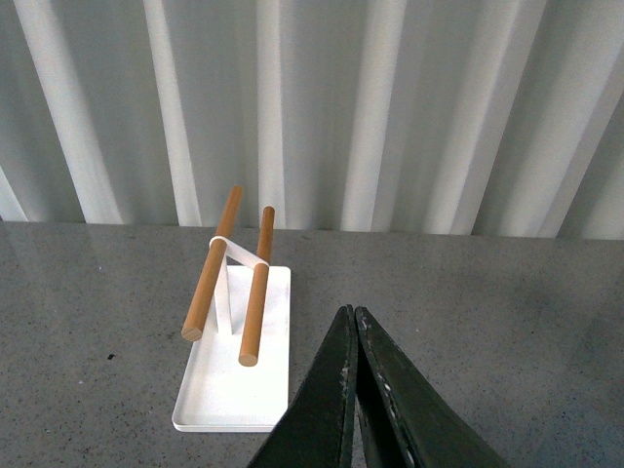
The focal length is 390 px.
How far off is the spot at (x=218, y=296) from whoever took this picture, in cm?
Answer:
Roughly 42.1 cm.
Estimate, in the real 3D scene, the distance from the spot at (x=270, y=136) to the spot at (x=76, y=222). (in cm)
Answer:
Somewhere around 41.2 cm.
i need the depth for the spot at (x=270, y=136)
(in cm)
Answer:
The depth is 59.1 cm.
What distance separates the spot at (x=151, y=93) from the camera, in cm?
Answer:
Looks like 58.0 cm.
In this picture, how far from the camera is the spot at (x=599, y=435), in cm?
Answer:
Around 37.6 cm.
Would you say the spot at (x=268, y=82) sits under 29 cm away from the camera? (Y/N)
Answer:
N.
